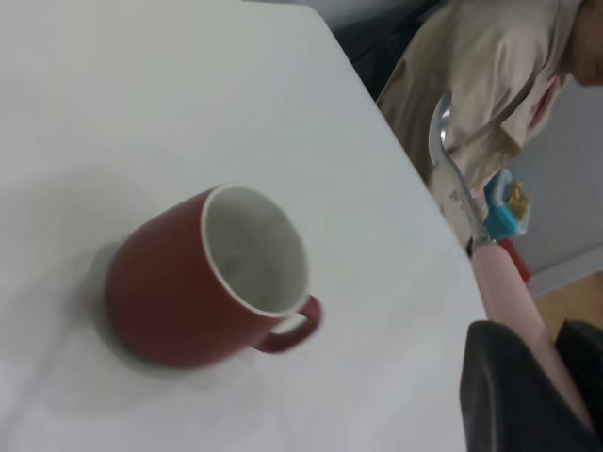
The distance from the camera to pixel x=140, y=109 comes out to 0.401 m.
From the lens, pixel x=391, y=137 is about 0.720 m away.
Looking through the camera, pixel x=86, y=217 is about 0.329 m away.
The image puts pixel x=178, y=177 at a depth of 0.398 m.
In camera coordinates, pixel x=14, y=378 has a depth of 0.264 m.
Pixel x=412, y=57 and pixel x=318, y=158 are 0.469 m apart.
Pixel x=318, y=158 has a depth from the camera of 0.556 m.
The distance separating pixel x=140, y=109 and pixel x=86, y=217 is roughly 0.105 m.
